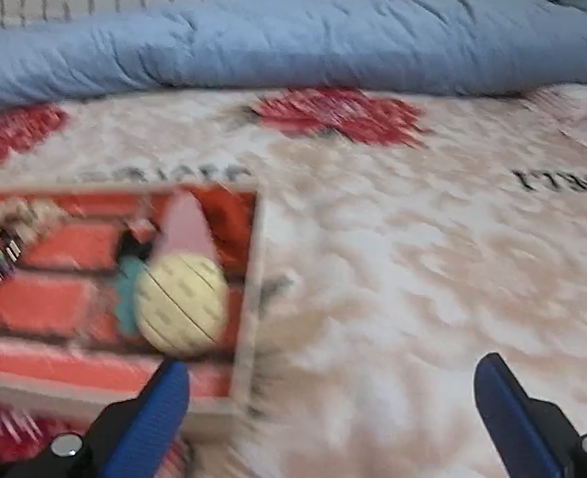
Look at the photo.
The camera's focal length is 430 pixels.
**Question:** what's the gap in depth from the point at <340, 456> to the point at <31, 240>
**Answer:** 133 millimeters more distance.

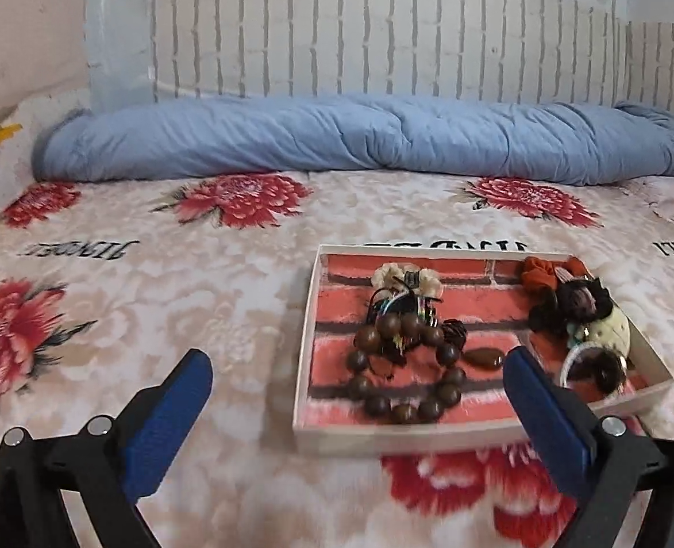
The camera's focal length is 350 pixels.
**Question:** what's the gap in depth from the point at <78, 171> to the point at <278, 50>
**Answer:** 248 millimeters more distance.

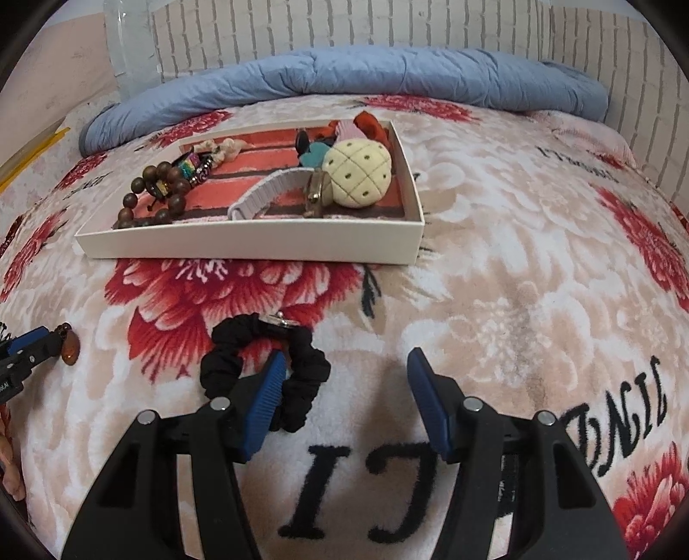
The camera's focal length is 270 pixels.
**Question:** what's the gap in depth from the point at <338, 344> to the point at <423, 89>
**Answer:** 413 millimeters more distance.

